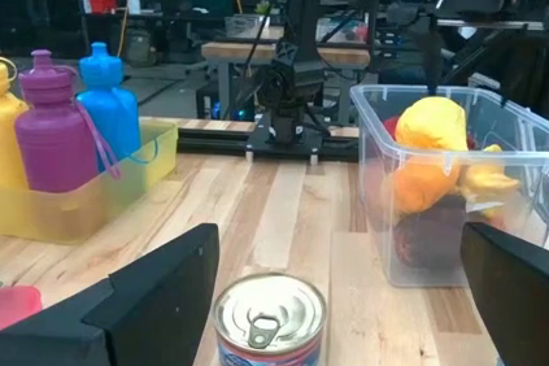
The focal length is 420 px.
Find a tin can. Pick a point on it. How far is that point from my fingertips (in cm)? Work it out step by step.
Where the fingertips would meet: at (348, 234), depth: about 11.0 cm
Tin can: at (270, 306), depth: about 32.7 cm
Forward = object depth - fingertip depth = 32.7 - 11.0 = 21.7 cm
Right of the fingertips: about -4.0 cm
Down from the fingertips: about 9.5 cm
Straight-line distance = sqrt(forward^2 + right^2 + down^2) = sqrt(21.7^2 + (-4.0)^2 + 9.5^2) = 24.0 cm
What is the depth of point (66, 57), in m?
4.93
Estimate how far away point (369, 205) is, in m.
0.52
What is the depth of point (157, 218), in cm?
52.4
